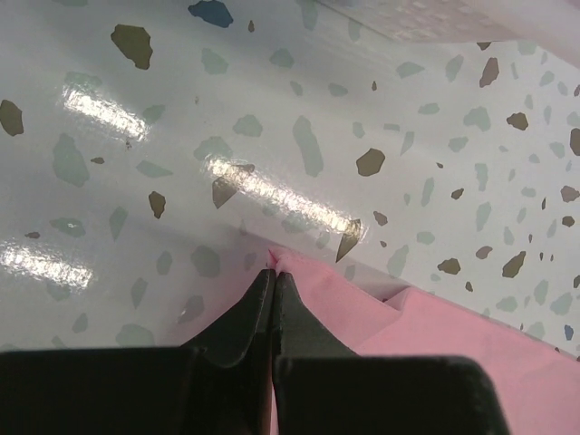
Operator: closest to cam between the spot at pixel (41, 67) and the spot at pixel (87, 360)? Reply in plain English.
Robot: The spot at pixel (87, 360) sits closer.
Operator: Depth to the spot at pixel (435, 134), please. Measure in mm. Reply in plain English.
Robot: 212 mm from the camera.
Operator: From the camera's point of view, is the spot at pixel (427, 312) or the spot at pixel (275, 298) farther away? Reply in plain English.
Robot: The spot at pixel (427, 312), by depth.
